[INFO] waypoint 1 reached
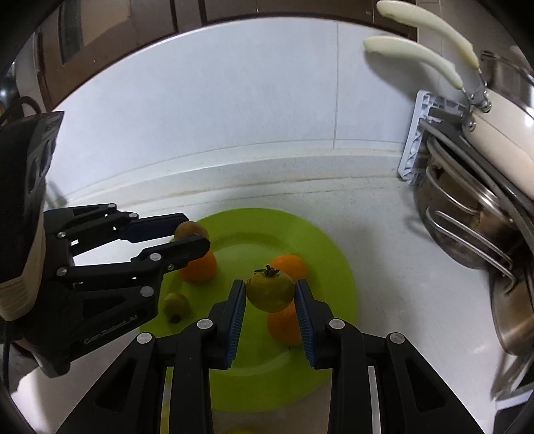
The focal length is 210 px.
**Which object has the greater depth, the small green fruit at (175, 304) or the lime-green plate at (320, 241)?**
the lime-green plate

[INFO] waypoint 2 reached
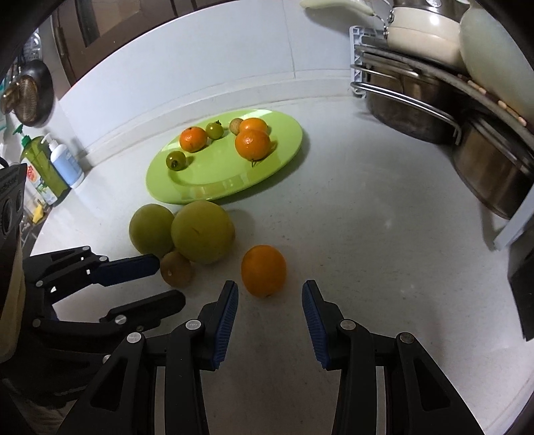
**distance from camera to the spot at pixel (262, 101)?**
about 37.0 cm

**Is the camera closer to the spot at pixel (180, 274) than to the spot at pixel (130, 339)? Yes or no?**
no

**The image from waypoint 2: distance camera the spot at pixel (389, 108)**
about 23.6 cm

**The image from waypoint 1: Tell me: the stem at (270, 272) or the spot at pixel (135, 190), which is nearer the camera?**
the stem at (270, 272)

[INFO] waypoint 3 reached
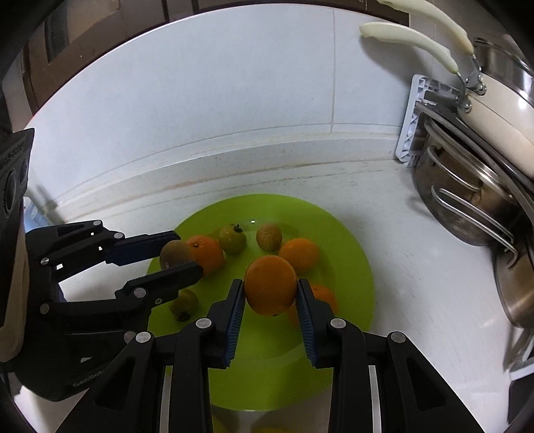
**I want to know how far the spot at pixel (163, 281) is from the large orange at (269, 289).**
about 6.3 cm

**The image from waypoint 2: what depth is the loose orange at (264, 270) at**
about 12.8 cm

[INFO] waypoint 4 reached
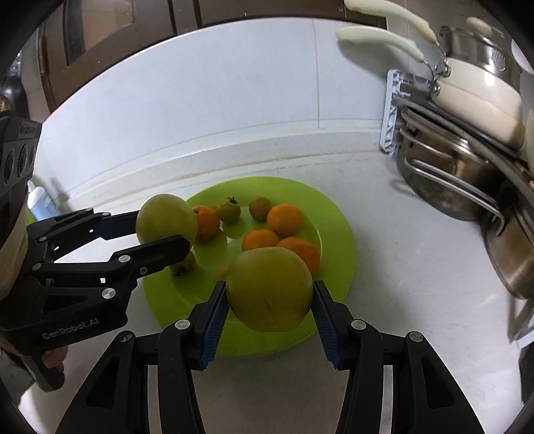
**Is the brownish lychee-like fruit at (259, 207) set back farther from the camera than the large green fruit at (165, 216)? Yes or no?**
yes

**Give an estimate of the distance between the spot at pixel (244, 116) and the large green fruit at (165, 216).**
about 24.1 cm

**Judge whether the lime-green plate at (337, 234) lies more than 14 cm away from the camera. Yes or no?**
yes

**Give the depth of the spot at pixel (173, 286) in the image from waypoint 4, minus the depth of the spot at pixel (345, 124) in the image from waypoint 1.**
-8.0 cm

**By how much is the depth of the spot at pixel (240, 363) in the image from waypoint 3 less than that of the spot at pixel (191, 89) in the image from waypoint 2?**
19.7 cm

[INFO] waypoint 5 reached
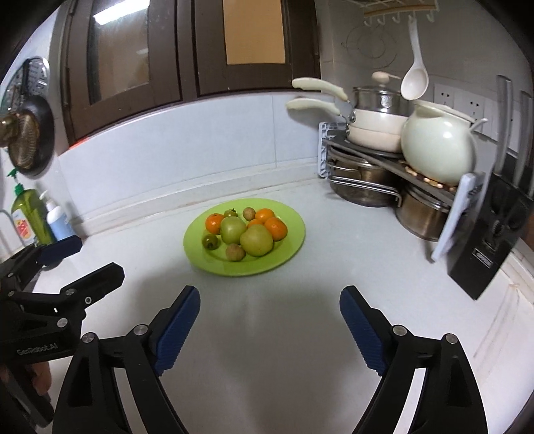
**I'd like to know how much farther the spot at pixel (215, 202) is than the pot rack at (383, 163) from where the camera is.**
about 16.6 cm

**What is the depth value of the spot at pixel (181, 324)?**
about 8.5 cm

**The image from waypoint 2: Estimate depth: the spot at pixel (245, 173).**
about 21.5 cm

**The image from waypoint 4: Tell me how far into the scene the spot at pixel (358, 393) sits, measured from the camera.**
about 4.1 cm

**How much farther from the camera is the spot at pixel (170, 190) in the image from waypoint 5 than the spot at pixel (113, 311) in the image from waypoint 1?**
40.4 cm

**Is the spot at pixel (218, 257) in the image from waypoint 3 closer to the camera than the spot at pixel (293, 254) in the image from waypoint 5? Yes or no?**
yes

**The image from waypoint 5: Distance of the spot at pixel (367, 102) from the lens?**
about 35.1 cm

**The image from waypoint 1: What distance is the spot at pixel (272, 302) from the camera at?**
about 11.2 cm

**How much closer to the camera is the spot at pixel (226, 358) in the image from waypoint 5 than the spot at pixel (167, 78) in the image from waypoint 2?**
10.5 cm

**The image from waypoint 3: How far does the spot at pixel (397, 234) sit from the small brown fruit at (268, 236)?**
about 15.5 cm

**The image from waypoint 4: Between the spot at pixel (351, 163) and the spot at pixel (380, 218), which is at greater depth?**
the spot at pixel (351, 163)

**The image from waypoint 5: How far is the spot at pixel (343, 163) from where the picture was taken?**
about 42.3 cm

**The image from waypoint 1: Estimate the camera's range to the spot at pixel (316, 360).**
about 6.4 cm

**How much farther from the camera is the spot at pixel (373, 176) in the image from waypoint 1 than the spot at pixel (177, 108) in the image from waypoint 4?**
5.1 cm

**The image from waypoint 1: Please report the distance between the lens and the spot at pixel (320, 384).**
about 12.3 cm

